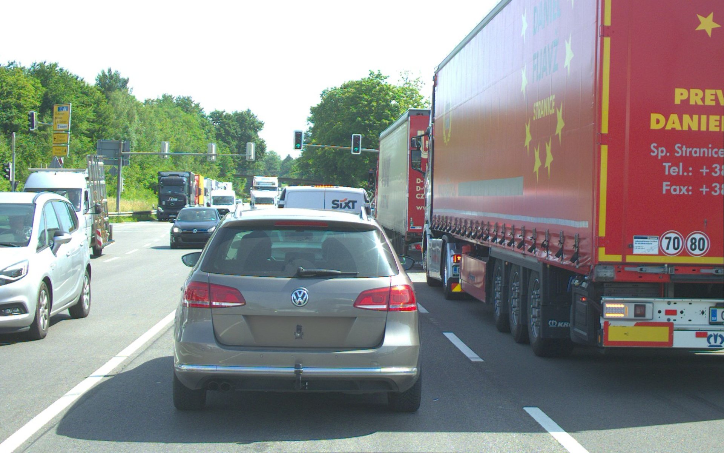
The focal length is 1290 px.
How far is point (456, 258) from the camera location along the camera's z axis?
21.6 m

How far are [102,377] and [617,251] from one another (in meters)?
4.43

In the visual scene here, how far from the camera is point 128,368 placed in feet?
38.2

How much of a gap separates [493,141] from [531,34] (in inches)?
121

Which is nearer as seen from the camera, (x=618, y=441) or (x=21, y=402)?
(x=618, y=441)

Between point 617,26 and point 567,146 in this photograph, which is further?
point 567,146

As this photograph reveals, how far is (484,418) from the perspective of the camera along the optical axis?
9.23m

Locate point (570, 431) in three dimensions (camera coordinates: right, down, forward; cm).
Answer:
(143, 141, 877)

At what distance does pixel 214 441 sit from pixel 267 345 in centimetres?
69

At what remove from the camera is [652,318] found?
10.3 meters

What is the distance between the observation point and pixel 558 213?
39.4 feet

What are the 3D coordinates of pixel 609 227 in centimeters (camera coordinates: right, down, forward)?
(191, 4, 984)

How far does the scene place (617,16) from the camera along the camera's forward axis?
10047 millimetres

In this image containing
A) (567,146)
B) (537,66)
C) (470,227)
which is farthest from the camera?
(470,227)

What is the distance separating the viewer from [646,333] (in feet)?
33.7

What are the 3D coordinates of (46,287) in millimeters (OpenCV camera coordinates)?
(-3450, 722, 14243)

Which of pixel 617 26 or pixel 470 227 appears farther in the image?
pixel 470 227

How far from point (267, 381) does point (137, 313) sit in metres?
9.63

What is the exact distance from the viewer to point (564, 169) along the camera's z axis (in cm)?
1190

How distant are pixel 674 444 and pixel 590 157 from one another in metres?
3.01

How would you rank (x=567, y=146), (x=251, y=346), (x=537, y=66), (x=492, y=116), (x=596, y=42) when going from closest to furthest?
(x=251, y=346) → (x=596, y=42) → (x=567, y=146) → (x=537, y=66) → (x=492, y=116)

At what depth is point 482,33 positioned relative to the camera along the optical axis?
18.3 metres

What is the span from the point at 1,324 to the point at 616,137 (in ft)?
24.0
